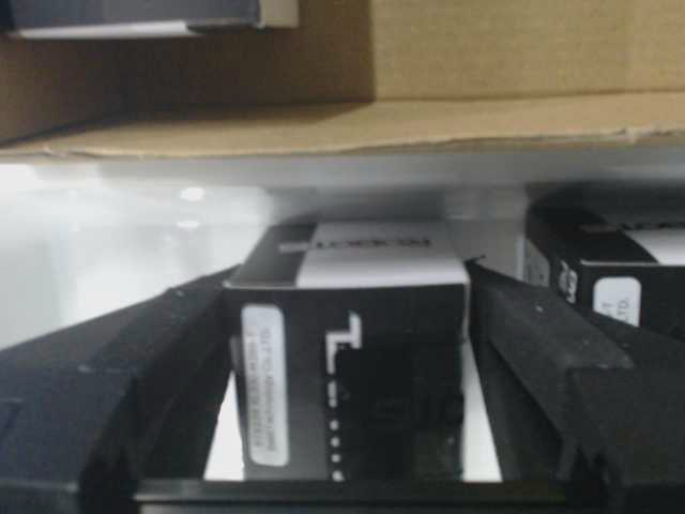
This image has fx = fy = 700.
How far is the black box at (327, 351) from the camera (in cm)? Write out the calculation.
True span: about 4.4 cm
Edges: (232, 351), (458, 351)
Span in the image = 458 - 232 = 226 px
Distance from the camera = focal length * true span / span in the image = 700 * 4.4 / 226 = 13.6 cm
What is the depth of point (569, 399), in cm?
9.3
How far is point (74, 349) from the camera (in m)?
0.097
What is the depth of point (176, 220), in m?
0.188
